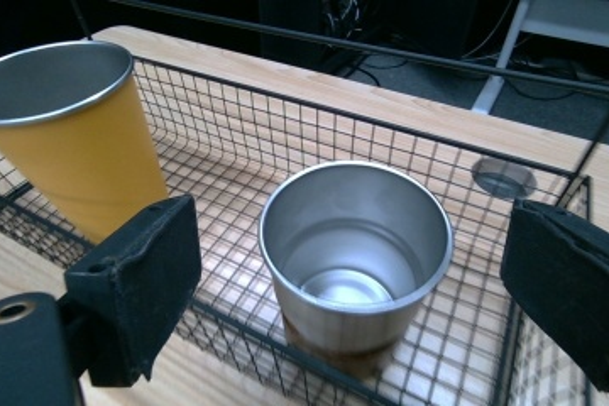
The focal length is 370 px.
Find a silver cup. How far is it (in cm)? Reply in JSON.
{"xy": [356, 254], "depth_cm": 21.8}
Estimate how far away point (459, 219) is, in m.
0.263
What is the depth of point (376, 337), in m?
0.143
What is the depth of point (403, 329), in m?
0.150
